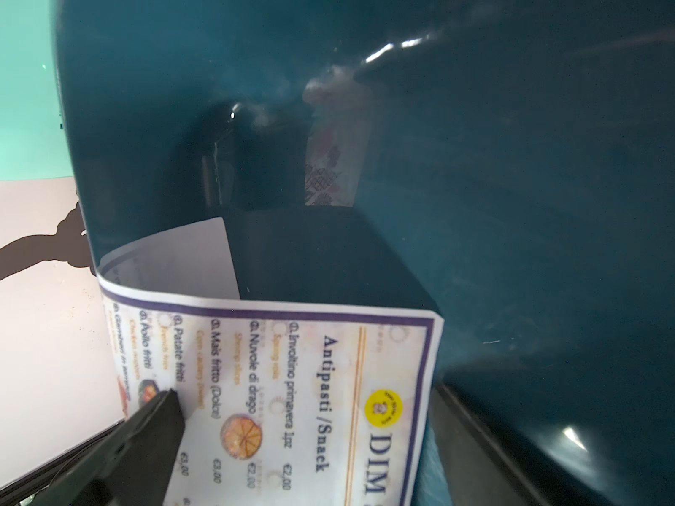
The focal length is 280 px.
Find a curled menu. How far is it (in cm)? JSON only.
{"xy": [301, 383], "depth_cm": 9.5}
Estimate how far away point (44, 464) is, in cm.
62.5
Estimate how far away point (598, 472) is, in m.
0.068
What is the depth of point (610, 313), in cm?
6.1
